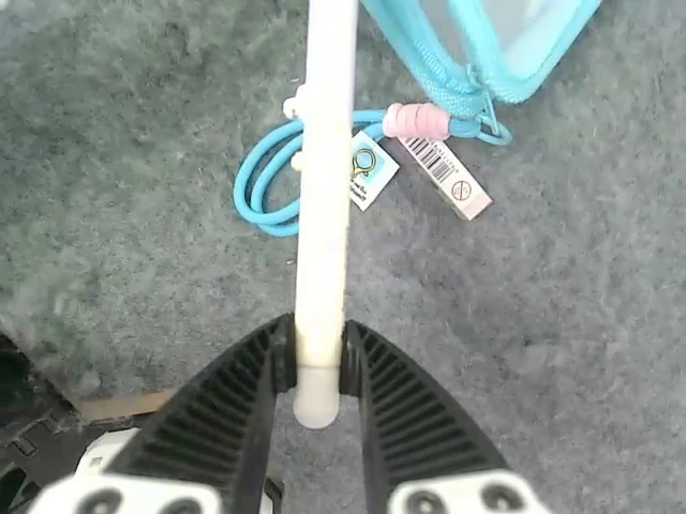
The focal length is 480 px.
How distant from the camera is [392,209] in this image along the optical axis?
253 mm

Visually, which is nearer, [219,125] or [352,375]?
[352,375]

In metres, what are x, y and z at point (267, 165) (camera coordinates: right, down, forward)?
(-0.043, -0.046, 0.239)

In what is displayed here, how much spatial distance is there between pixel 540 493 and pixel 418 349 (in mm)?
123

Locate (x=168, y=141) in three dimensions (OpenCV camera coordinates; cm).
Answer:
(-8.8, -5.5, 23.2)

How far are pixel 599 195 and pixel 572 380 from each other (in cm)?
10.9

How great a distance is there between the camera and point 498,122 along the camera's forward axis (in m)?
0.254

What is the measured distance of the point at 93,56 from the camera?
221 millimetres

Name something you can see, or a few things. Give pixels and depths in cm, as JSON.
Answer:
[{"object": "white pen", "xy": [324, 182], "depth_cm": 12.6}, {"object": "pink bead", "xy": [413, 120], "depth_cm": 22.7}]

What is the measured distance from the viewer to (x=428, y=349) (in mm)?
269

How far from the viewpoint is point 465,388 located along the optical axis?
27.6 cm

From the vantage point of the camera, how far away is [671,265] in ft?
0.937

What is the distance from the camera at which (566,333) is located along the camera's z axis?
281mm

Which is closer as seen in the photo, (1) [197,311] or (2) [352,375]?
(2) [352,375]

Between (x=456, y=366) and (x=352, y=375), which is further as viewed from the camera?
(x=456, y=366)

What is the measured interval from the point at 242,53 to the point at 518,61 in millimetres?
128

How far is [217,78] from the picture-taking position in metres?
0.231

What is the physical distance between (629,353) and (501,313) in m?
0.087
